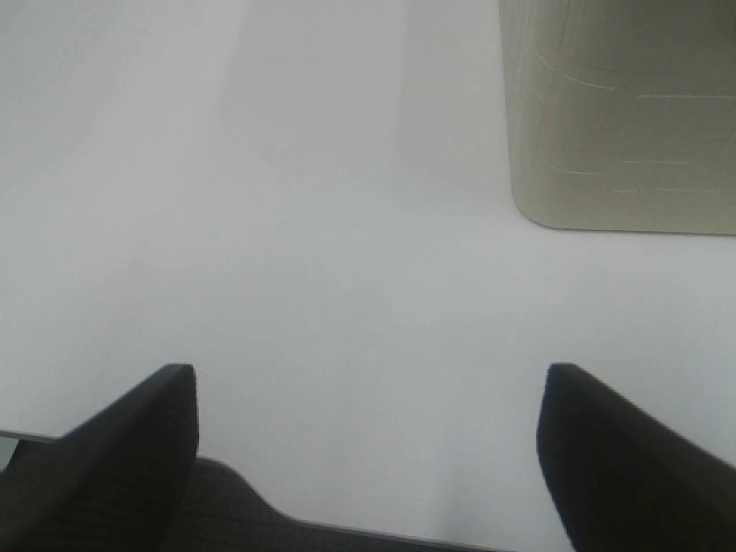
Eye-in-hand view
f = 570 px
1. Could you estimate how far the spot at 598,526 is from the camera?
96 millimeters
2. Out of the spot at 60,430 and the spot at 630,81, which one is the farther away?
the spot at 60,430
3. The spot at 429,464 or the spot at 105,262: which one is nearer the camera?
the spot at 429,464
4. Find the distance between the beige basket at 621,115 and the spot at 60,430.
357 millimeters
5. Any idea how far the spot at 630,81 is from the spot at 105,262?
343 millimeters
6. Out of the spot at 637,82 and the spot at 672,447, which one is the farther away?
the spot at 637,82
